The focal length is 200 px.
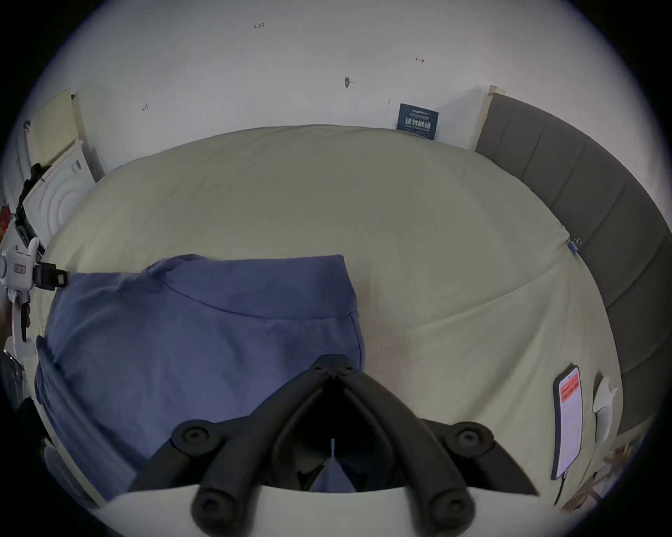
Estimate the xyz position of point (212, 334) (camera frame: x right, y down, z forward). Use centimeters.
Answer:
(-10.7, 5.7, 14.5)

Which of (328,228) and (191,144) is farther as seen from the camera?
(191,144)

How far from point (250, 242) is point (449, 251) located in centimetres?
23.8

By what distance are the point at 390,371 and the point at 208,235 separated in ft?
0.83

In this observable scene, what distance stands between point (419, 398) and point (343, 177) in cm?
32.5

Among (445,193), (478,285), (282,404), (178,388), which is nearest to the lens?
(282,404)

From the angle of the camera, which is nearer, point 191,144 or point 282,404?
point 282,404

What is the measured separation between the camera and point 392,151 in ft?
1.43

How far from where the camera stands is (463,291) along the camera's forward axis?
7.29 inches

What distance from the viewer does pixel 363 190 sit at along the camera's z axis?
11.46 inches

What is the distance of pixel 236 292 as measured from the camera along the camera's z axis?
16.6cm

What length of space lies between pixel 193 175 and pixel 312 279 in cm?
40.9

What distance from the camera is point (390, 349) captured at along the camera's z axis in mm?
150

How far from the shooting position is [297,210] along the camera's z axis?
25.2 cm

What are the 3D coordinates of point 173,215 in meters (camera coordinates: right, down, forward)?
(-0.267, -0.088, 0.247)

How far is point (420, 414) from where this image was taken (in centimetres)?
11.7

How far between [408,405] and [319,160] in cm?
41.4

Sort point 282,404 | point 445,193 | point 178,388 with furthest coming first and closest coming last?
point 445,193
point 178,388
point 282,404

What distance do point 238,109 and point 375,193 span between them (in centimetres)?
76.7

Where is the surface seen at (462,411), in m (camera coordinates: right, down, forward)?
(0.106, 0.119, 0.115)

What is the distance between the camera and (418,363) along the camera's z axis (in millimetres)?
143

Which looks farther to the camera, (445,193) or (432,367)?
(445,193)

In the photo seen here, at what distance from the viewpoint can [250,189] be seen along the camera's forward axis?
287 mm
